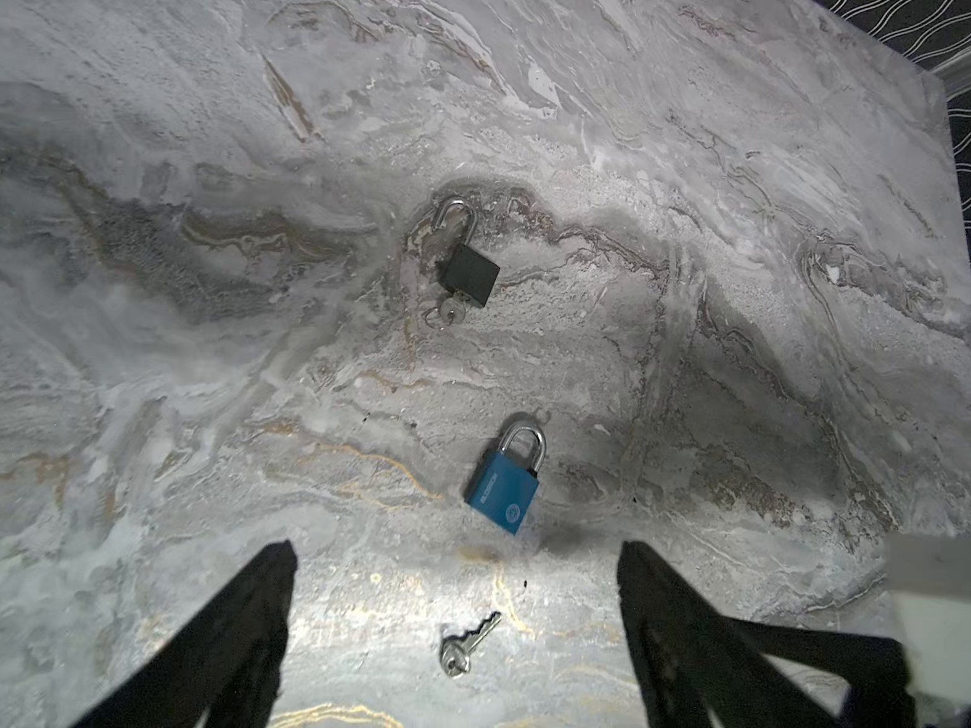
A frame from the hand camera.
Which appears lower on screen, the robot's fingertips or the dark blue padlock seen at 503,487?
the robot's fingertips

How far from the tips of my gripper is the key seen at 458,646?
0.189 m

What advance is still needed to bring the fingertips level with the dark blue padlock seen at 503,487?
0.122 m

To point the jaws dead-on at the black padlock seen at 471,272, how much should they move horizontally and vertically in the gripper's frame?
0.011 m to the right, 0.003 m up

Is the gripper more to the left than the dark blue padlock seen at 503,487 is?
yes

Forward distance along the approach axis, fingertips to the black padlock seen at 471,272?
0.190 m

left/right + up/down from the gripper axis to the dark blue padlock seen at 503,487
0.029 m to the right, 0.101 m down

